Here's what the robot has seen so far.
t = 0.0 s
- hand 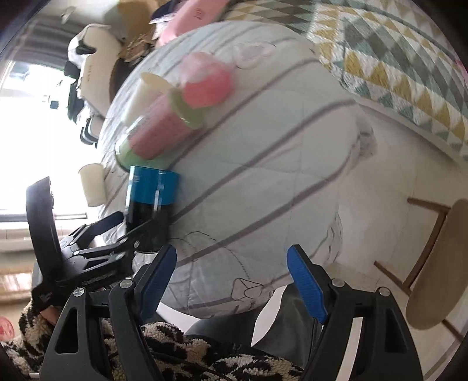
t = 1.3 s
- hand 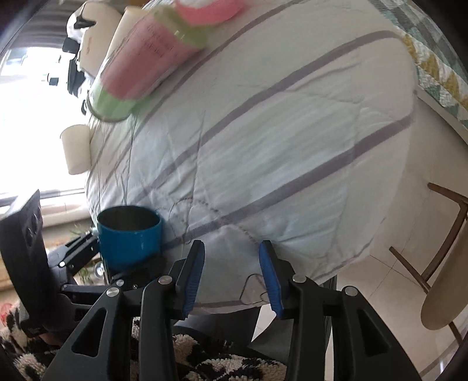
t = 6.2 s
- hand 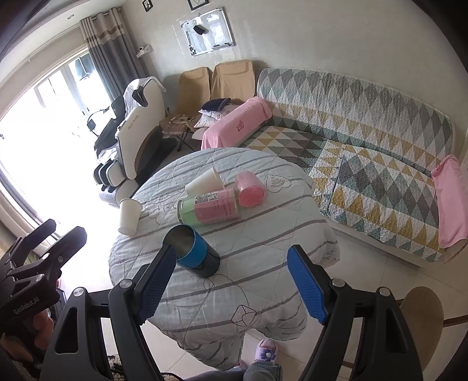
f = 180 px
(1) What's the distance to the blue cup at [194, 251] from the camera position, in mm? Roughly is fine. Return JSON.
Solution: {"value_mm": 263}
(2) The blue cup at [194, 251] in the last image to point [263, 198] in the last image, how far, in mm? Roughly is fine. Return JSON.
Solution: {"value_mm": 224}
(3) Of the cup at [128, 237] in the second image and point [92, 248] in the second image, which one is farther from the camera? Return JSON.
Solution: {"value": "point [92, 248] in the second image"}
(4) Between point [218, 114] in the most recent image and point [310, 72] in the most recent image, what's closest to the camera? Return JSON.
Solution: {"value": "point [310, 72] in the most recent image"}
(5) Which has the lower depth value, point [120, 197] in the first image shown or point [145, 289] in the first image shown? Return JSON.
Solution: {"value": "point [145, 289] in the first image shown"}
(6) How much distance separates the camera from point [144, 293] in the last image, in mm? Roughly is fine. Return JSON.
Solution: {"value_mm": 73}
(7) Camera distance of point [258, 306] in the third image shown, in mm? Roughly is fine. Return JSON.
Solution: {"value_mm": 276}
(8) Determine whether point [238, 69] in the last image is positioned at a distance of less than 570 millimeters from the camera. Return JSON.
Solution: {"value": false}
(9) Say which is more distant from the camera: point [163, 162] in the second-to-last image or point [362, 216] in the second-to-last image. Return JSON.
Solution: {"value": "point [163, 162] in the second-to-last image"}
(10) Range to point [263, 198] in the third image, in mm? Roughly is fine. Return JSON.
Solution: {"value_mm": 425}
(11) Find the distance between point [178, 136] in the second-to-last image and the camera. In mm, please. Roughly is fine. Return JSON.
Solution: {"value_mm": 143}
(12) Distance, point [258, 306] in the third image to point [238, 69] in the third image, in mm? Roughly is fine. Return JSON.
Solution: {"value_mm": 1702}
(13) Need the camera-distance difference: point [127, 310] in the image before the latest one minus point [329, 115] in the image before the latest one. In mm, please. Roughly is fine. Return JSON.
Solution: {"value_mm": -22}
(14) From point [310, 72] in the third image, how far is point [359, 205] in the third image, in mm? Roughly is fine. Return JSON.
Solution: {"value_mm": 989}
